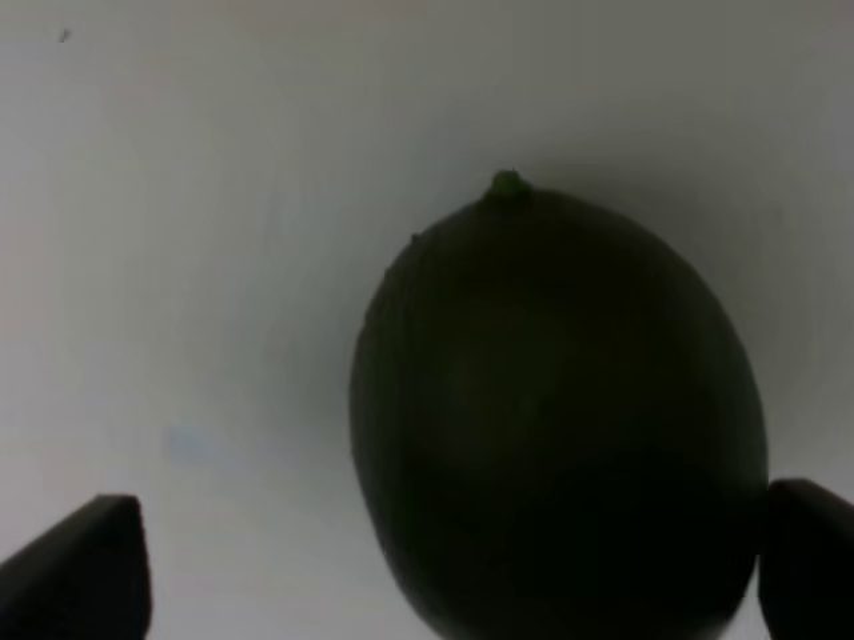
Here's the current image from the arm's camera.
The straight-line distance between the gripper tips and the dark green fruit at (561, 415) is 3 centimeters.
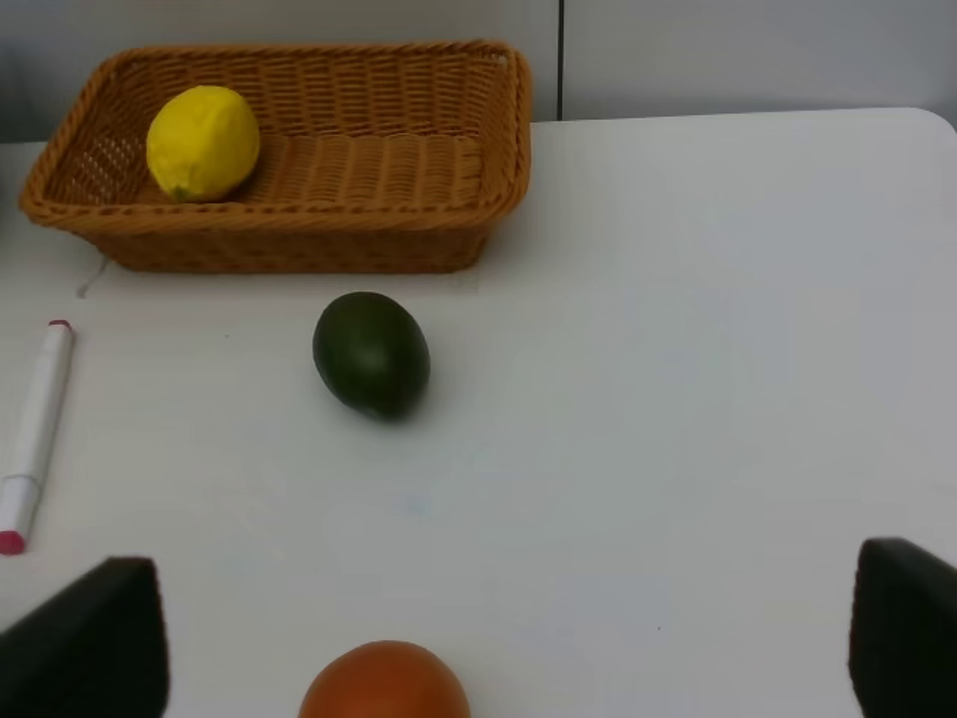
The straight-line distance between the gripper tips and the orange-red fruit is 24 centimeters.
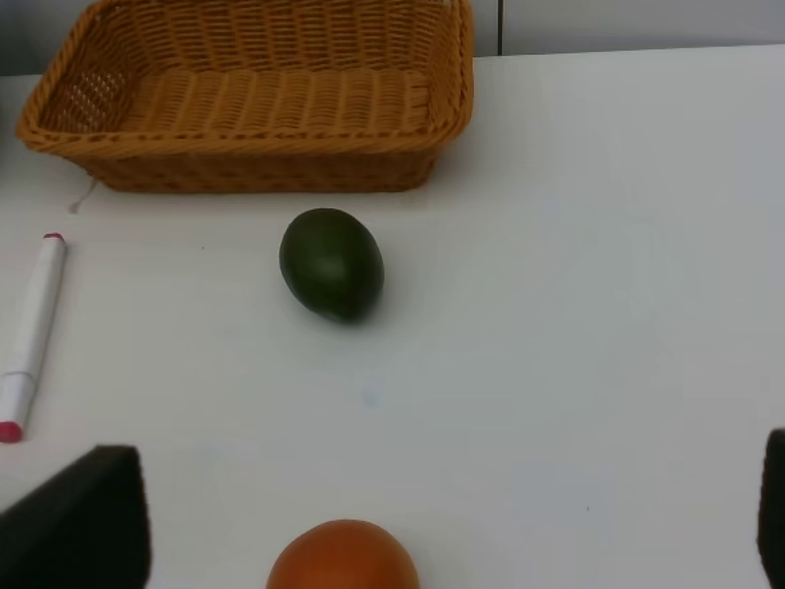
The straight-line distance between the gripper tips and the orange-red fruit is 24 centimeters.
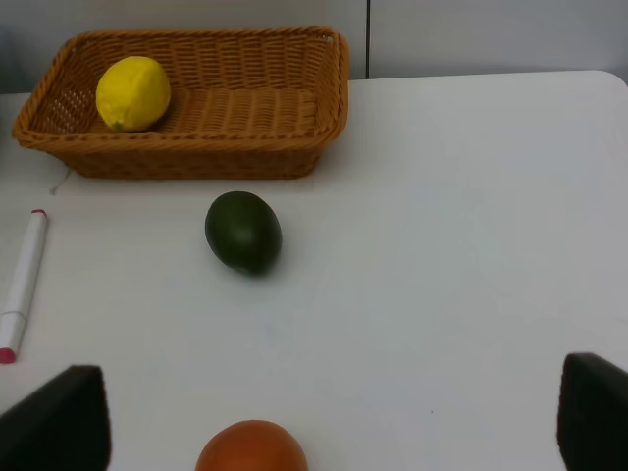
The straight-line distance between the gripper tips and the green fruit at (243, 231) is 35 centimeters.
